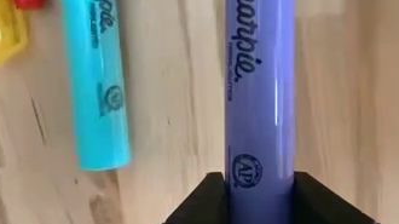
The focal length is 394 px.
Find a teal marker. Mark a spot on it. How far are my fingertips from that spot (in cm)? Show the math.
Where the fingertips would meet: pixel (259, 188), depth: about 10.9 cm
Teal marker: pixel (98, 37), depth: about 12.8 cm
Ahead = object depth - fingertip depth = 12.8 - 10.9 = 1.9 cm
Right of the fingertips: about -5.1 cm
Down from the fingertips: about -4.6 cm
Total distance = sqrt(ahead^2 + right^2 + down^2) = sqrt(1.9^2 + (-5.1)^2 + (-4.6)^2) = 7.1 cm
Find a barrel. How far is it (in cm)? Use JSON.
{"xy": [260, 221], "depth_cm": 9.1}
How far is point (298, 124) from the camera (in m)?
0.14
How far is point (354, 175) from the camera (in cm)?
14.6
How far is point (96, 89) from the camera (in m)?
0.13
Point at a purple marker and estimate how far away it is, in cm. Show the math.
Location: (260, 47)
Edges: (225, 86), (294, 86)
Apparent size = 294 - 225 = 69 px
Physical size: about 1.6 cm
Depth = focal length * physical size / apparent size = 394 * 1.6 / 69 = 9.1 cm
